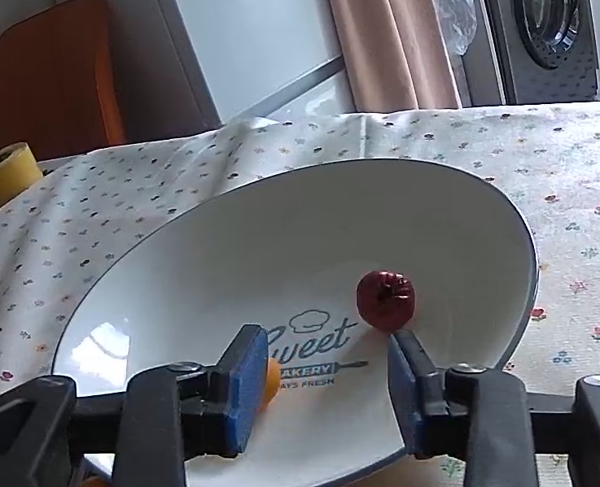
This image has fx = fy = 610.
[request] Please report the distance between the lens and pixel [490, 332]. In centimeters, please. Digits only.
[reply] 20.0
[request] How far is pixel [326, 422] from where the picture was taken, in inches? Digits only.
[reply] 8.7
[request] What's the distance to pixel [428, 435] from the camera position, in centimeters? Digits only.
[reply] 9.4
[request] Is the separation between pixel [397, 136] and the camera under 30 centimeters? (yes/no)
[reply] No.
